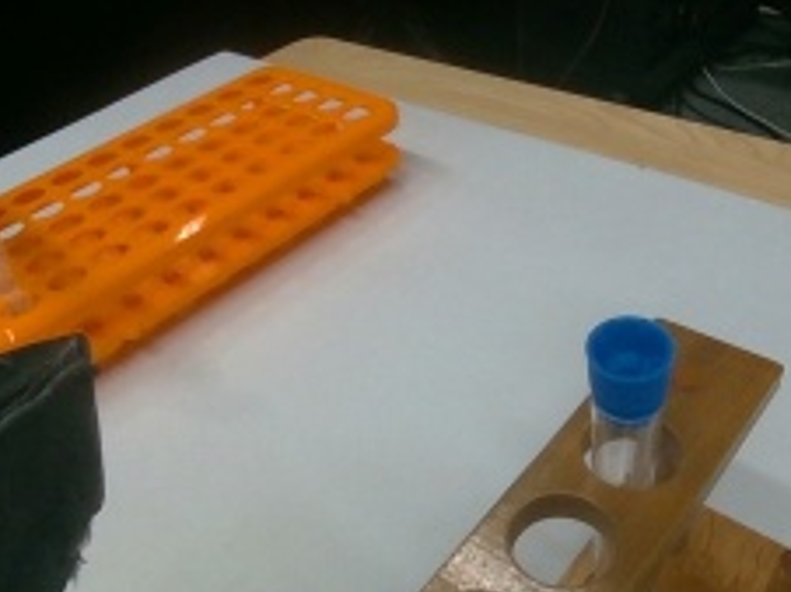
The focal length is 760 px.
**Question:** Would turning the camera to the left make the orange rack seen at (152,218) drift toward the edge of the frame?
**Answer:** no

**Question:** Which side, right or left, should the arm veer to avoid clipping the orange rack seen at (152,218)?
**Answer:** right

